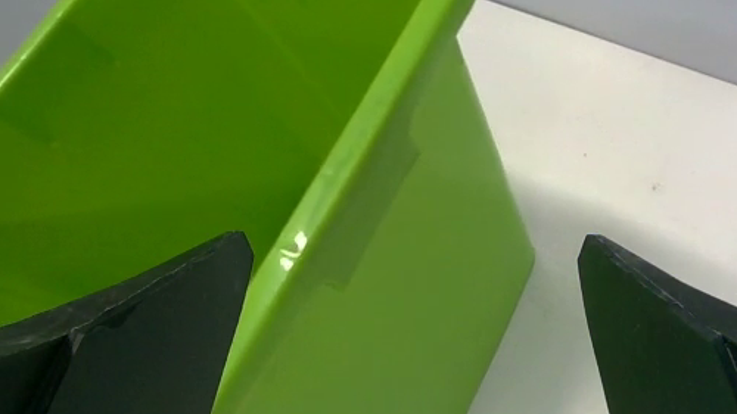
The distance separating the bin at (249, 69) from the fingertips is 39.9 centimetres.
